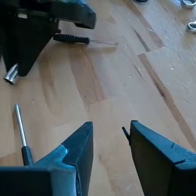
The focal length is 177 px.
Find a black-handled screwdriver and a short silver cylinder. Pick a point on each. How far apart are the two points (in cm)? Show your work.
Black-handled screwdriver: pixel (81, 39), depth ≈ 25.6 cm
Short silver cylinder: pixel (11, 73), depth ≈ 23.7 cm
Offset across the image ≈ 10.6 cm
Depth offset = 25.6 - 23.7 = 1.9 cm
Distance = √(offset across the image² + depth offset²) = √(10.6² + 1.9²) = 10.8 cm
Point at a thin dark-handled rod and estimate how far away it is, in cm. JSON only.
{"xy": [27, 154], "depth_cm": 18.5}
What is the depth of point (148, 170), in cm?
7.6
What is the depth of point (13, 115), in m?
0.217
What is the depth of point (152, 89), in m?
0.213
